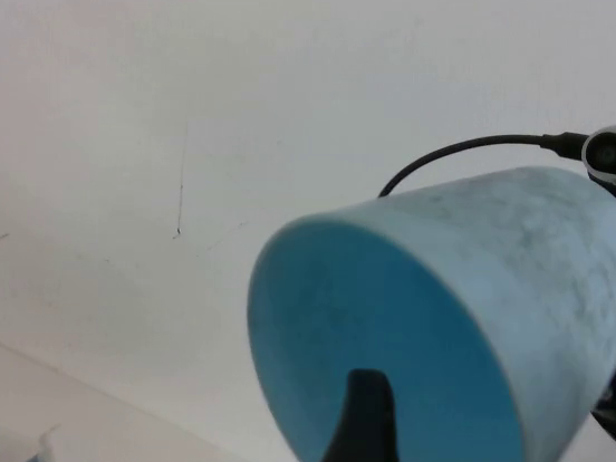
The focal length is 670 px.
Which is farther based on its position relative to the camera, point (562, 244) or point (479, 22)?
point (479, 22)

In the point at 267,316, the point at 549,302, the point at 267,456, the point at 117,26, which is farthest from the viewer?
the point at 267,456

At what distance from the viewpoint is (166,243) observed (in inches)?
24.61

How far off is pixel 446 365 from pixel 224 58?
0.434 meters

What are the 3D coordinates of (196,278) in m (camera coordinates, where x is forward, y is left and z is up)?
(0.654, 0.108, -0.046)

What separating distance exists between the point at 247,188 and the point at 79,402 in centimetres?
31.7

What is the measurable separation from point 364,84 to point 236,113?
109 mm

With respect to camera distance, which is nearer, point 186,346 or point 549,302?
point 549,302

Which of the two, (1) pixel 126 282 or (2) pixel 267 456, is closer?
(1) pixel 126 282

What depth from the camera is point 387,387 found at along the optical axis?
105 mm

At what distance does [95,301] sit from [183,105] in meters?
0.219

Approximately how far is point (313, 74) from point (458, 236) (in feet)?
1.419

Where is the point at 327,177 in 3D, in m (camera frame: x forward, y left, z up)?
(0.609, -0.018, 0.048)

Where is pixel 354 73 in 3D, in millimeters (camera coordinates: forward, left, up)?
(555, -38, 129)

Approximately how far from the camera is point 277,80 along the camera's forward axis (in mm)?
553

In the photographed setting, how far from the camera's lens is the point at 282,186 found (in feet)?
1.996

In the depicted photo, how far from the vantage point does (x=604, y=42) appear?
56.2cm

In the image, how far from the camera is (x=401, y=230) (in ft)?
0.457

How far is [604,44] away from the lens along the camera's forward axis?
563mm

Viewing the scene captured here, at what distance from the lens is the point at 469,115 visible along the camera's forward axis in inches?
23.13

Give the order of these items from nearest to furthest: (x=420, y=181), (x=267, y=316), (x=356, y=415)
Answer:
(x=356, y=415), (x=267, y=316), (x=420, y=181)

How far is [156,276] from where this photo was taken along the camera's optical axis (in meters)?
0.643
